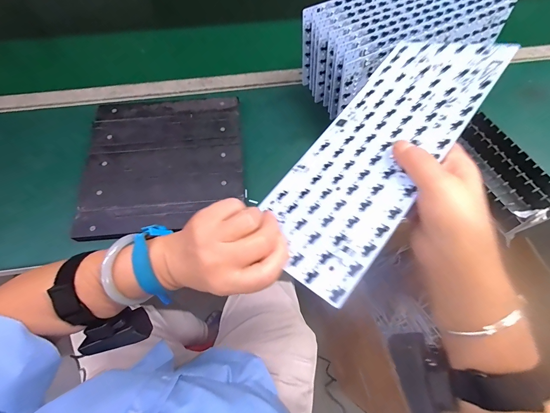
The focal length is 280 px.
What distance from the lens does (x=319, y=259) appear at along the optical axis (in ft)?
0.75

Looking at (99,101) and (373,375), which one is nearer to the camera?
(99,101)

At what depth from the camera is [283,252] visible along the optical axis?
0.23m

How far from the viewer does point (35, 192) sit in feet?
1.50

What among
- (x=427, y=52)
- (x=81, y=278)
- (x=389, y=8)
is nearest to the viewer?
(x=81, y=278)

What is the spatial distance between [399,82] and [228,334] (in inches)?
20.05

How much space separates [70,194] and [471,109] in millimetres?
538

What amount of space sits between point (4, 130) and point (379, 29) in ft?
2.14

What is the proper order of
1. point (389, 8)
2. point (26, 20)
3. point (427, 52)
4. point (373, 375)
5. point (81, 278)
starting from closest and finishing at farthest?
point (81, 278), point (427, 52), point (389, 8), point (373, 375), point (26, 20)

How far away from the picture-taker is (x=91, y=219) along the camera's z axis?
41.6cm

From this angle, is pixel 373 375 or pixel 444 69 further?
pixel 373 375

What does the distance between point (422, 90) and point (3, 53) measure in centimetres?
84.8

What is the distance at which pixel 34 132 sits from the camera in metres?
0.51

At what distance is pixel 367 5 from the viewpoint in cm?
43.2

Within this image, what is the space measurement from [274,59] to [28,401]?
77.6cm

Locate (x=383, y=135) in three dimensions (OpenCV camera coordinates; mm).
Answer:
(106, -70, 279)

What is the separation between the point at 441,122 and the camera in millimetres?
263

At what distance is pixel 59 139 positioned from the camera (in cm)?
49.3

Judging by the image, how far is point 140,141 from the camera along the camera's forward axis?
0.47m

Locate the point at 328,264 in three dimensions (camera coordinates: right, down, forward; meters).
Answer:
(0.042, 0.045, 0.223)

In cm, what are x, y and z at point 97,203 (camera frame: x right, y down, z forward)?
(-26.6, -0.4, 42.6)

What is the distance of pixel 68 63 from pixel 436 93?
793mm
